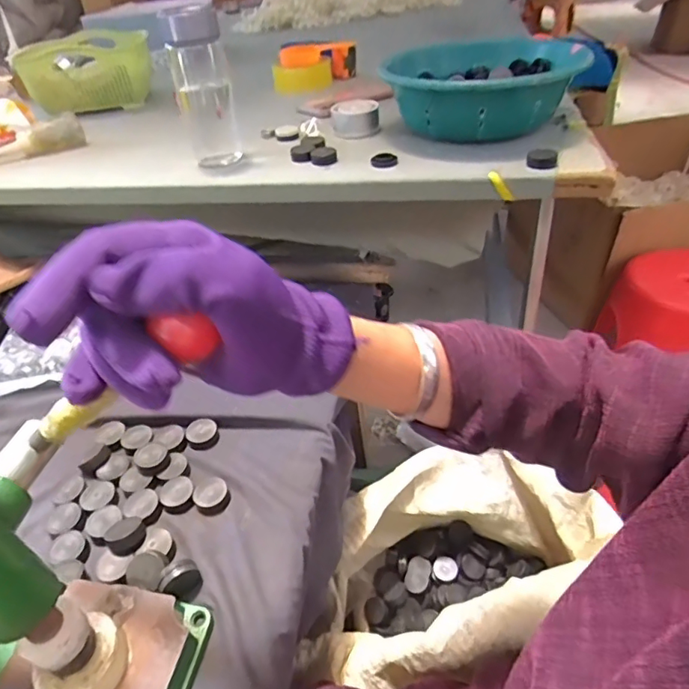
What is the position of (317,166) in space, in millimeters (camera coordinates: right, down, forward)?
(-34, -225, 645)

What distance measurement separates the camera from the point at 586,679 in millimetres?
266

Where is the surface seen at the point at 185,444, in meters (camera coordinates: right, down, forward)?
(-0.170, 0.107, 0.546)

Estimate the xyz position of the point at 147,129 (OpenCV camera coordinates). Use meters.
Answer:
(-0.333, -0.364, 0.864)

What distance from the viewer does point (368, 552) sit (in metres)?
0.707

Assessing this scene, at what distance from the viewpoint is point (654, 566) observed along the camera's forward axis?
10.29 inches

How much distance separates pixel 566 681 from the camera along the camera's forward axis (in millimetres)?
273

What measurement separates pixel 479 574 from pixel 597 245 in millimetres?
1014

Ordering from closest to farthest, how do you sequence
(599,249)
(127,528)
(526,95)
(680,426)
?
(680,426)
(127,528)
(526,95)
(599,249)

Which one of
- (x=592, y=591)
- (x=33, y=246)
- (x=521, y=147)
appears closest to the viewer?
(x=592, y=591)

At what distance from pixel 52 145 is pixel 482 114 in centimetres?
64.7

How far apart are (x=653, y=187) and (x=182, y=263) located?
5.583 ft

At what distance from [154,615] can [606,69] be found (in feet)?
6.342

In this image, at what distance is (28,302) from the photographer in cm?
19.3

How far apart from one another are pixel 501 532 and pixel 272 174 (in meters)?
0.563

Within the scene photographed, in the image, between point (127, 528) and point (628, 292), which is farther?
point (628, 292)

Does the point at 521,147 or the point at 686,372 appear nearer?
the point at 686,372

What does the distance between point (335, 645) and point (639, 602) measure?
0.431m

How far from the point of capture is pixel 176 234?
225 mm

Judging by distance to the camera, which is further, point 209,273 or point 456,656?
point 456,656

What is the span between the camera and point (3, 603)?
278 mm

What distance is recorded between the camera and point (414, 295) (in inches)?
59.30

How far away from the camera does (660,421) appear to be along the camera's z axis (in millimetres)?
269
